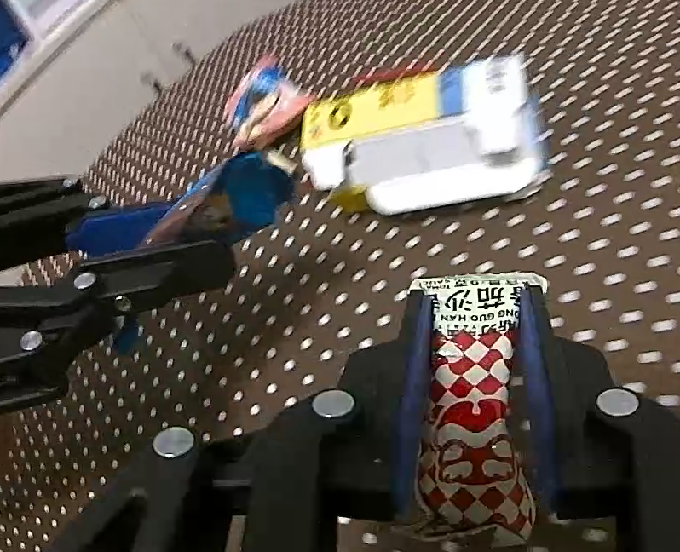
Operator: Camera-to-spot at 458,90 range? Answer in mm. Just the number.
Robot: 185
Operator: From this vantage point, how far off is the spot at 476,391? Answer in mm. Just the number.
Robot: 109
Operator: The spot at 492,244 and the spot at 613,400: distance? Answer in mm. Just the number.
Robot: 129
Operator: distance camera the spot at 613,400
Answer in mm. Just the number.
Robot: 75
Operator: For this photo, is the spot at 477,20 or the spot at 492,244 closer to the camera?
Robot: spot at 492,244
